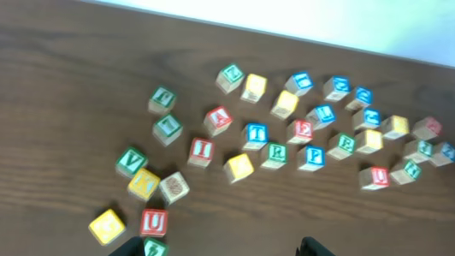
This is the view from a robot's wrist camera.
(1) If the arm on the image's right takes whichever of the two is further right, which does it take, the K-sided block at pixel (218, 120) or the yellow-faced cube at pixel (144, 183)? Return JSON.
Solution: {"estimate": "the K-sided block"}
(2) Suppose the image is mirrored top-to-bottom; is the yellow-faced cube at pixel (144, 183) then positioned higher in it than the K-sided block at pixel (218, 120)? Return JSON.
Solution: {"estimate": "yes"}
(3) Does moving the K-sided block at pixel (218, 120) leftward, as the camera sees it, eat into the gap between it and the yellow-faced cube at pixel (144, 183)? Return JSON.
Solution: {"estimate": "yes"}
